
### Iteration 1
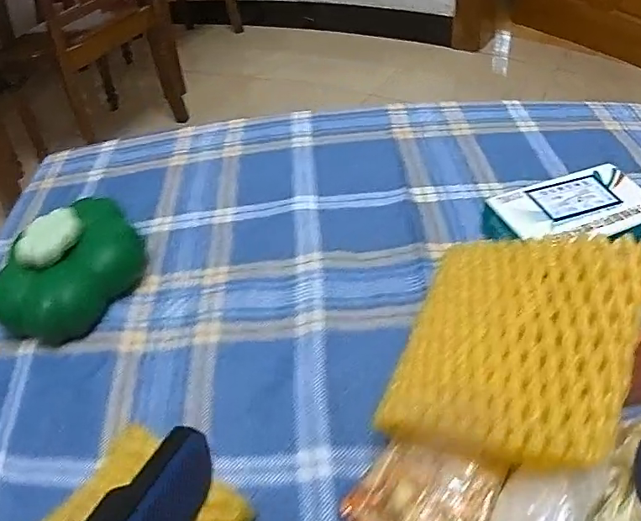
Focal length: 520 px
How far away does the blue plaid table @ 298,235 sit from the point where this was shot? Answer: 270 mm
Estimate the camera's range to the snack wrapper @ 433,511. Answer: 145 mm
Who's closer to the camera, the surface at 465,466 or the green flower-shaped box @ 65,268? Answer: The surface at 465,466
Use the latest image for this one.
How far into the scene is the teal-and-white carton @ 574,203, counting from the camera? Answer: 235 mm

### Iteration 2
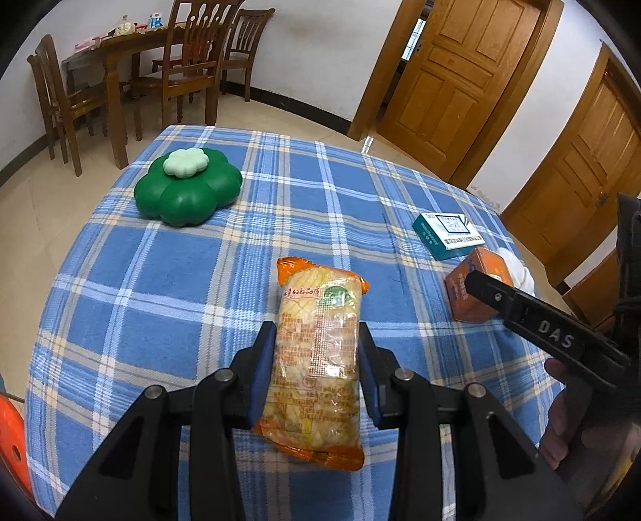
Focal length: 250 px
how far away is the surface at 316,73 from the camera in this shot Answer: 1470 mm
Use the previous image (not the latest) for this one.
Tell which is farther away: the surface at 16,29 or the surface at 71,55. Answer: The surface at 16,29

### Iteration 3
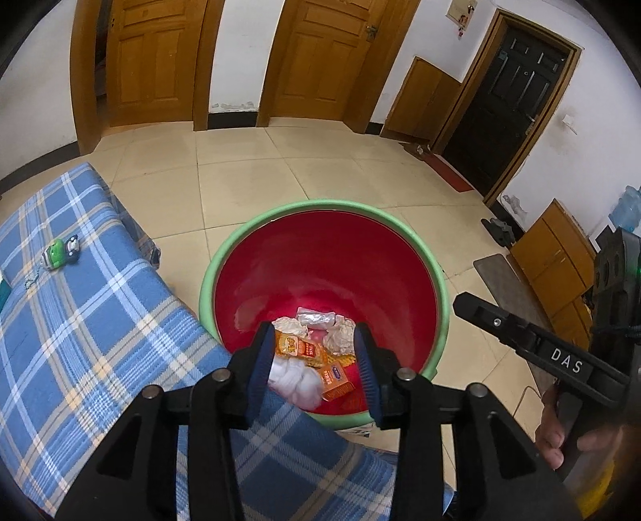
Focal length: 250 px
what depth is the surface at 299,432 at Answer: 119 mm
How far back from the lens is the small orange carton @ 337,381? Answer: 356 mm
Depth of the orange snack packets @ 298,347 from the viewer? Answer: 378 mm

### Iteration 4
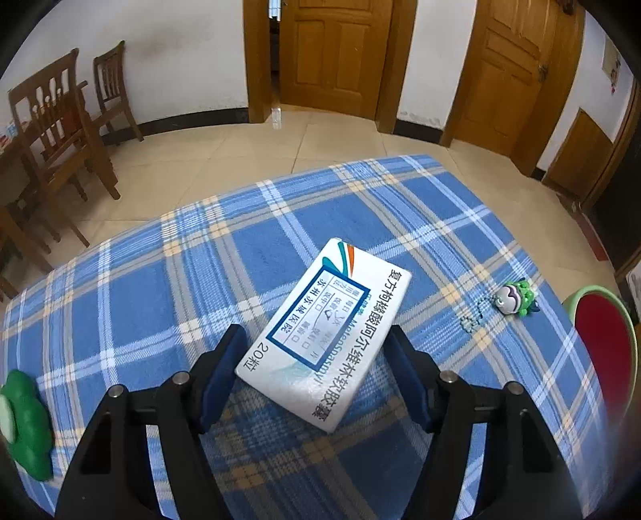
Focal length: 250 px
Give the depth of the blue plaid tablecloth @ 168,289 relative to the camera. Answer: 137 mm
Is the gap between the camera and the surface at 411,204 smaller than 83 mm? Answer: No
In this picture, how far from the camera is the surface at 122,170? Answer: 1211 mm

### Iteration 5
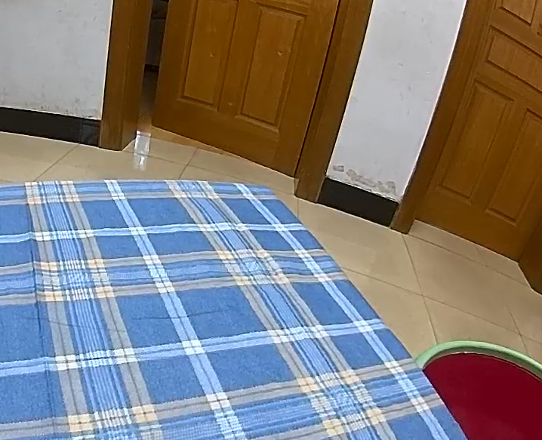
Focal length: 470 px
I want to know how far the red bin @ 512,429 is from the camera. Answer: 476 mm
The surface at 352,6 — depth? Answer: 1687 mm
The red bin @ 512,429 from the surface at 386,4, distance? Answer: 1604 mm
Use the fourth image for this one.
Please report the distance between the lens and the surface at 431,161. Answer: 239 mm
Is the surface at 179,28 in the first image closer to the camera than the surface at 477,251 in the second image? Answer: No
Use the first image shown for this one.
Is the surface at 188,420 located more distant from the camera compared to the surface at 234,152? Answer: No
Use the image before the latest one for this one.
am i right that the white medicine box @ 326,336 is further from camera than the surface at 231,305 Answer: No
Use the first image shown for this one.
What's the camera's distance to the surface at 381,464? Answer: 161 mm
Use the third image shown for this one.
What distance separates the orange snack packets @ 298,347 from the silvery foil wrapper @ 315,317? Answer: 75 mm
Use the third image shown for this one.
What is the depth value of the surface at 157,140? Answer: 1201 mm
